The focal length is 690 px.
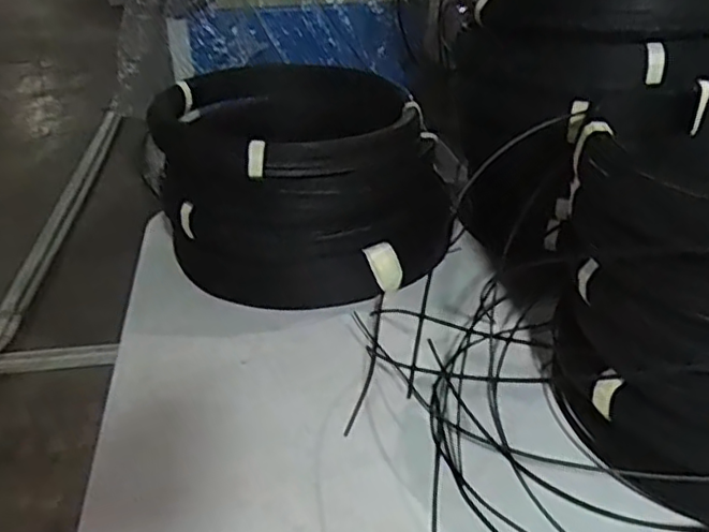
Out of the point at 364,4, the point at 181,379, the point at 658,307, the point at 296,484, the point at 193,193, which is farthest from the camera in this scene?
the point at 364,4

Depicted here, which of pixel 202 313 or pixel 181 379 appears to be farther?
pixel 202 313

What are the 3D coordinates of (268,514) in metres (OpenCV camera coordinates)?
(-0.061, 0.176, 0.488)

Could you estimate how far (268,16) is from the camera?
139.8cm

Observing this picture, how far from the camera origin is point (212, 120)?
0.810 meters

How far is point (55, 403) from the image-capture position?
165.2cm

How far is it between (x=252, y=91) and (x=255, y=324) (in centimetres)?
30.4

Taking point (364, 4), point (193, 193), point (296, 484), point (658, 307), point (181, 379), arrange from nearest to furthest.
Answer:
1. point (658, 307)
2. point (296, 484)
3. point (181, 379)
4. point (193, 193)
5. point (364, 4)

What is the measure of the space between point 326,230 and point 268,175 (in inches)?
2.95

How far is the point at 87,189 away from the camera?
7.360ft

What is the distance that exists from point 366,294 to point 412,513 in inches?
10.47

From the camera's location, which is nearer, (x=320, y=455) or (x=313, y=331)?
(x=320, y=455)

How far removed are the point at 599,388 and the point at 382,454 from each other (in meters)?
0.172

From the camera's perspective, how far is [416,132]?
2.309 feet

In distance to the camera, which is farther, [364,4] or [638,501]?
[364,4]

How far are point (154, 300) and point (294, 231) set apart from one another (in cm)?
16.9

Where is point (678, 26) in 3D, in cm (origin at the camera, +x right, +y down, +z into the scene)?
(27.9, -20.6, 59.2)

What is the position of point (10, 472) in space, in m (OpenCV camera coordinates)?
(-0.734, 0.440, 1.470)

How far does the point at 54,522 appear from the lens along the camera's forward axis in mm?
1387

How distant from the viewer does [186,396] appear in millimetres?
587

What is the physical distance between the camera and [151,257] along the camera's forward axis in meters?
0.768

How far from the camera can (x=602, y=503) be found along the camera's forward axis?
0.509m

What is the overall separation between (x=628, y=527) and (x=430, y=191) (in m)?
0.353
